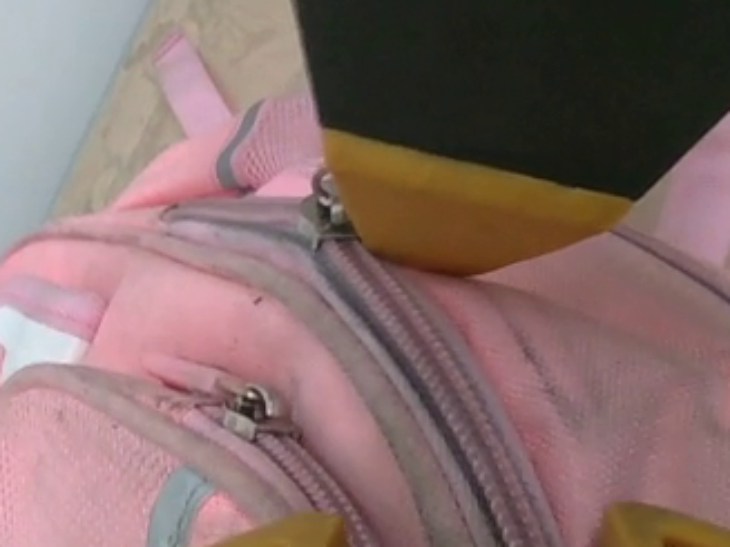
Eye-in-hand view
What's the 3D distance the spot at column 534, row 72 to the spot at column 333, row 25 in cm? 2.0
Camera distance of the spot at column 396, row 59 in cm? 8.5
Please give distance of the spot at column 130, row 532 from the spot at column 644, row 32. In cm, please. 8.2
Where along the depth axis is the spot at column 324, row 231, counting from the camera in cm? 12.4
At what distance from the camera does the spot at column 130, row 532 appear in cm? 11.0
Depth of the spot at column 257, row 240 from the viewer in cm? 12.9
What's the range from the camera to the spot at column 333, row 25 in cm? 8.3
